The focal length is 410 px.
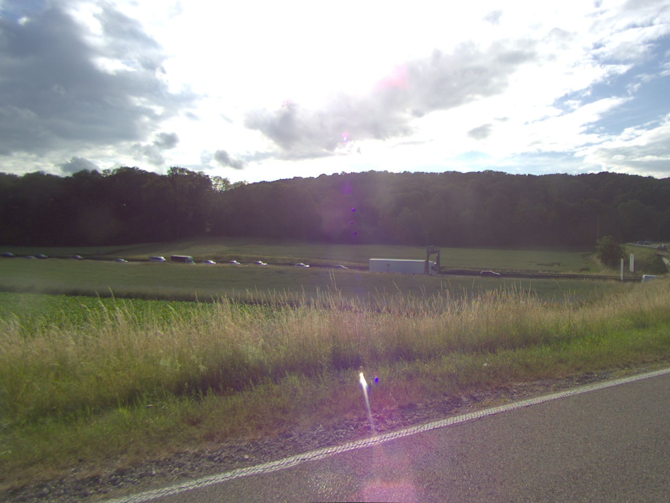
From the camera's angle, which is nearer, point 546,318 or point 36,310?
point 546,318

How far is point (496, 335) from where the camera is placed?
23.2 ft

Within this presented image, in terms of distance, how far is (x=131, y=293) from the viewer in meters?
34.4

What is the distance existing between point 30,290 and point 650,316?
41457mm

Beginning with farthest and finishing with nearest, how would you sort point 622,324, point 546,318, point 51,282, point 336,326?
point 51,282
point 622,324
point 546,318
point 336,326

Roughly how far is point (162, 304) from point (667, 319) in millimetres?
26406

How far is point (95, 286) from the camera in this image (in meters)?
36.5

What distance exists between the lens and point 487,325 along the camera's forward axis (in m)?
7.11

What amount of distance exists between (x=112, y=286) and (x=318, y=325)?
3438cm

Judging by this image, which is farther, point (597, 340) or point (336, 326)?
point (597, 340)

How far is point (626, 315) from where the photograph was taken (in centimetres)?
942

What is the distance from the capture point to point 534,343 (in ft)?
21.2

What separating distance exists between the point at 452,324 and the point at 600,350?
227 cm

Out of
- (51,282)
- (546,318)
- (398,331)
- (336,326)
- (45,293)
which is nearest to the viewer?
(336,326)

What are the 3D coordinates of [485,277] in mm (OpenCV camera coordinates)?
(27574, 4536, 73712)

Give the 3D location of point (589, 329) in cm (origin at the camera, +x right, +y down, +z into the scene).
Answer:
(517, 153, 809)

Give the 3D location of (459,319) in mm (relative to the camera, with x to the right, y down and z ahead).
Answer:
(2257, 1169, 7291)

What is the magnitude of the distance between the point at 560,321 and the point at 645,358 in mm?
2091

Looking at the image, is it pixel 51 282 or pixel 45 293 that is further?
pixel 51 282

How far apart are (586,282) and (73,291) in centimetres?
6689

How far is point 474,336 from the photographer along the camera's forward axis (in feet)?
23.2

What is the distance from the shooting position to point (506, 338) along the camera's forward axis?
7.25 metres

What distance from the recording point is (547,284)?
62920 millimetres
